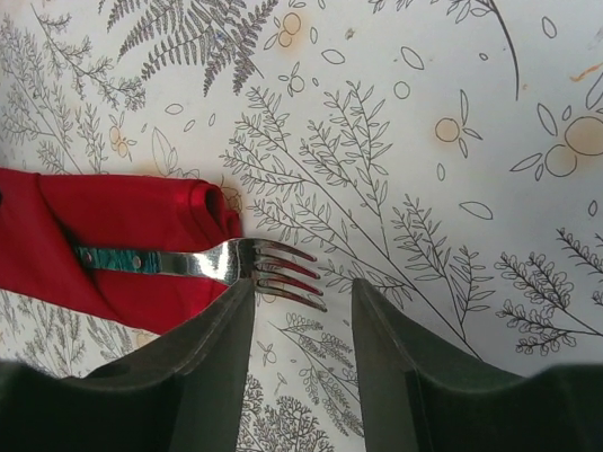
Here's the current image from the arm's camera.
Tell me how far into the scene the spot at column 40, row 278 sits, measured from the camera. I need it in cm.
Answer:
Its depth is about 27.5 cm.
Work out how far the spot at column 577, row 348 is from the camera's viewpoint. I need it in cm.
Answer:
13.9 cm from the camera.
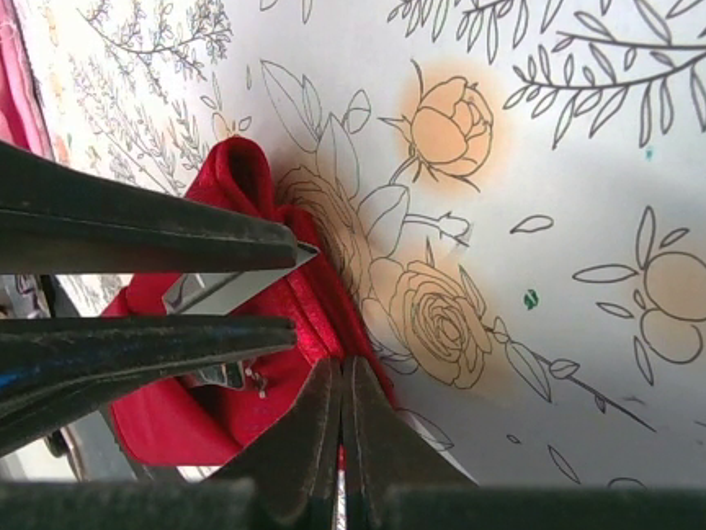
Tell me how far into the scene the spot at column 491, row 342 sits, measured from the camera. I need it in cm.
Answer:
Its depth is about 11.7 cm.
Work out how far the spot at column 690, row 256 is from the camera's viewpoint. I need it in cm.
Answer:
8.1 cm from the camera.
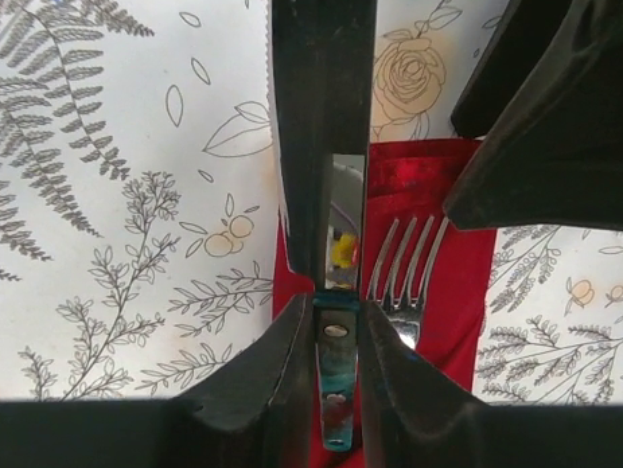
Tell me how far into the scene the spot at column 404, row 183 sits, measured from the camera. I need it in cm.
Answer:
Its depth is about 18.3 cm.
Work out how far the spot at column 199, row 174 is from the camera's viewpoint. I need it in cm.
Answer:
17.9 cm from the camera.
